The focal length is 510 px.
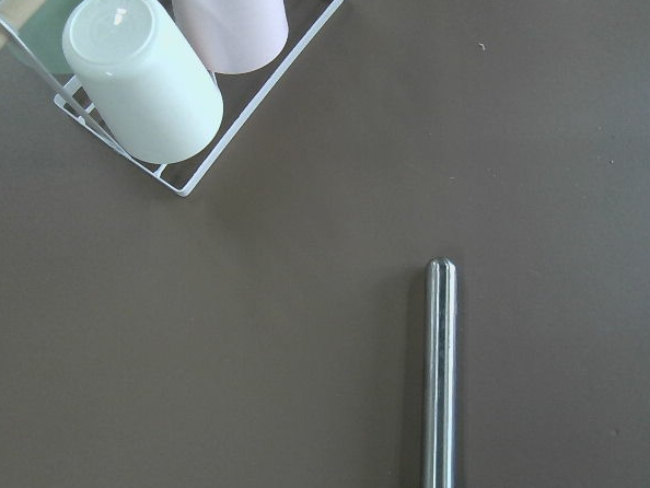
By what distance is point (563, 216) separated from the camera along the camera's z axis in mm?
423

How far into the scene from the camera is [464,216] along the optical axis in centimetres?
42.0

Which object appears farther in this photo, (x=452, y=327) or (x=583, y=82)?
(x=583, y=82)

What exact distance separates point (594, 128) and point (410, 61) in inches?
6.63

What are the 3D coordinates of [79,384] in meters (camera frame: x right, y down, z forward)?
(-0.187, 0.107, 0.386)

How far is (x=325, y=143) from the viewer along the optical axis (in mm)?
428

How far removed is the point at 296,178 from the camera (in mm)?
421

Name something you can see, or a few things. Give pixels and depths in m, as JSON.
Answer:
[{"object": "steel muddler", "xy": [441, 380], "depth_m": 0.381}, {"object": "cup rack", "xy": [234, 129], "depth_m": 0.423}]

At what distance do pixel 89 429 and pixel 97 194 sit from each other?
18.3cm

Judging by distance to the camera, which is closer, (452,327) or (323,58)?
(452,327)

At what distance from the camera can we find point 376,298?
405mm

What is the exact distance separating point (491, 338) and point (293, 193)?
197 millimetres

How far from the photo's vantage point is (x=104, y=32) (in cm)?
26.3

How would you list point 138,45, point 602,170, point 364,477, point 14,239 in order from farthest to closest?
point 602,170 > point 14,239 > point 364,477 > point 138,45

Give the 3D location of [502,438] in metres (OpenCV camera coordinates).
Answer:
(0.137, 0.149, 0.389)

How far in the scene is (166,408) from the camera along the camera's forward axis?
1.262 ft

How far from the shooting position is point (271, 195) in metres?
0.418

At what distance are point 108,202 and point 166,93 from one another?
0.164 m
